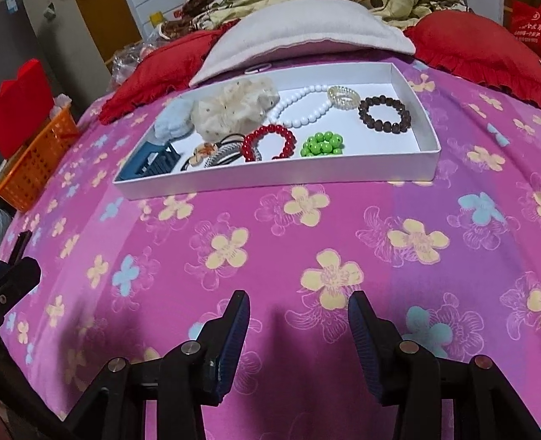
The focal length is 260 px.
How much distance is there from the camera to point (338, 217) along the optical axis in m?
0.193

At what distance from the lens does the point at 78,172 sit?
419 millimetres

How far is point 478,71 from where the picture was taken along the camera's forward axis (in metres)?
0.270

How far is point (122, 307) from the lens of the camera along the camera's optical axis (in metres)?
0.196

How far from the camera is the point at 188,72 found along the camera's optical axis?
0.494 metres

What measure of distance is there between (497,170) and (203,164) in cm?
30.8

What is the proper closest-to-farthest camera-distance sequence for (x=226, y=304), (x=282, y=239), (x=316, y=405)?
1. (x=316, y=405)
2. (x=226, y=304)
3. (x=282, y=239)

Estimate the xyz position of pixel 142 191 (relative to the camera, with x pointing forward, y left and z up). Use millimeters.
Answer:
(266, 144, 33)

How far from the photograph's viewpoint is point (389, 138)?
0.762 feet

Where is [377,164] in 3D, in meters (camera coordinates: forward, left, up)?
(0.185, -0.082, 0.044)

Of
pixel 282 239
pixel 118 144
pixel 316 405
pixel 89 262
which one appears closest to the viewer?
pixel 316 405

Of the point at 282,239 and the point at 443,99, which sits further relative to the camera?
the point at 443,99

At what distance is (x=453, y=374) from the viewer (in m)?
0.055

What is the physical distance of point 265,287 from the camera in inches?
6.84

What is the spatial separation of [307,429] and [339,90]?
0.334m

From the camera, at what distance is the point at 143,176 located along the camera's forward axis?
10.04 inches

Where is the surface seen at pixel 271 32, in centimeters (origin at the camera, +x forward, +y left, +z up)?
(38.5, 0.6, 34.5)

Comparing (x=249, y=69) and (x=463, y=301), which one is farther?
(x=249, y=69)

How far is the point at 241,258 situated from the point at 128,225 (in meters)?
0.154

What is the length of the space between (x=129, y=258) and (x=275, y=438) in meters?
0.203

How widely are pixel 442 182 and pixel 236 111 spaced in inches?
9.06

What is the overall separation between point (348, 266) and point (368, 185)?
77 millimetres

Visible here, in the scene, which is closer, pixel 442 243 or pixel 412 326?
pixel 412 326
